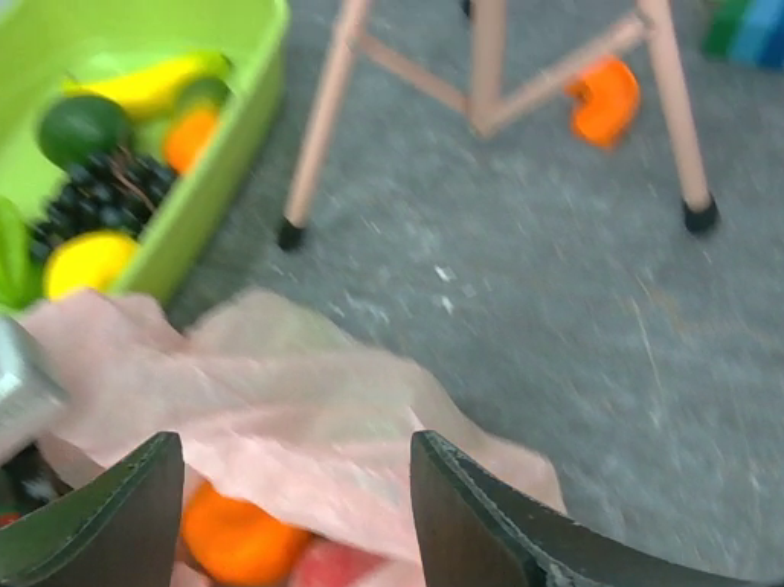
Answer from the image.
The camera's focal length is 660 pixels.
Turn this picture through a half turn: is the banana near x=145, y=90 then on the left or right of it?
Right
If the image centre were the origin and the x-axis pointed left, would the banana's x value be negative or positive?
Positive
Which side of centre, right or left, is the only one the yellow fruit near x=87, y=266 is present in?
Left
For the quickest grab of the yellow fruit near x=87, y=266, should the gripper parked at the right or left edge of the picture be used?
Left
